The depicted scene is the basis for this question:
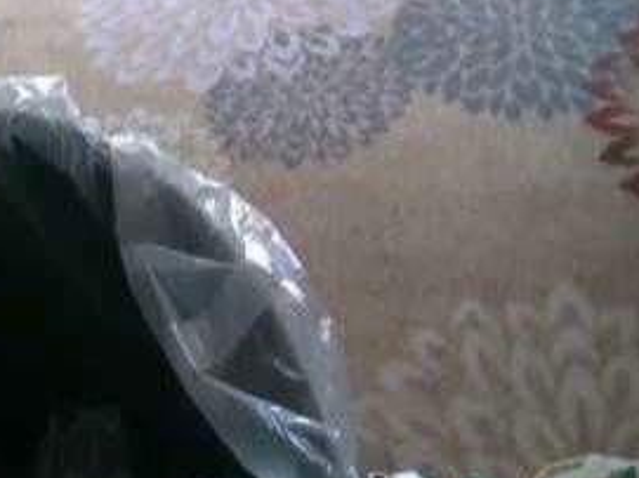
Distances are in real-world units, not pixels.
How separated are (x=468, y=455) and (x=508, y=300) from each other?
0.513ft

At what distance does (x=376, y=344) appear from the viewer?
29.30 inches

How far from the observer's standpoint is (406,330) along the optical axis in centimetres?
75.3

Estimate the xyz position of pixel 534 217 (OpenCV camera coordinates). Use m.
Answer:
(0.229, -0.017, 0.840)

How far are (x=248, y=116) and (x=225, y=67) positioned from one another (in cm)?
11.7

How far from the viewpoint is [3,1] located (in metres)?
1.364

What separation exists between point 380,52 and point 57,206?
3.060 feet

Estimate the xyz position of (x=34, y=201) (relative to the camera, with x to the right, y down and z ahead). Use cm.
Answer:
(-7.4, -0.7, 19.6)

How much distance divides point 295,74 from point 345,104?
0.327 ft

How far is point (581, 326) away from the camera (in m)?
0.735

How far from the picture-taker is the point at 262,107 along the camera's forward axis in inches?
40.75

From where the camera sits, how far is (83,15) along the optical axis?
1.288m

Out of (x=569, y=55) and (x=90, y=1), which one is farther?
(x=90, y=1)

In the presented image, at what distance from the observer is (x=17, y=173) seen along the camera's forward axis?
196 mm

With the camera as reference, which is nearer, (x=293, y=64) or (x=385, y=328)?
(x=385, y=328)

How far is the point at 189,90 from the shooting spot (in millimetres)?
1086

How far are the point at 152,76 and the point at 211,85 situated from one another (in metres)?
0.102

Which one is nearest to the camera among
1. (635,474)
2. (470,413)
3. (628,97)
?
(635,474)

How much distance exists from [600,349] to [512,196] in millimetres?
192

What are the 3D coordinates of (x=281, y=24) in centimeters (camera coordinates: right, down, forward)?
(-6.0, -24.9, 118.5)

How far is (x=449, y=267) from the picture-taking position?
805 mm

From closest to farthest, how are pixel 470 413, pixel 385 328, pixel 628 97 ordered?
1. pixel 470 413
2. pixel 385 328
3. pixel 628 97

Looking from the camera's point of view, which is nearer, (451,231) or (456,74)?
(451,231)
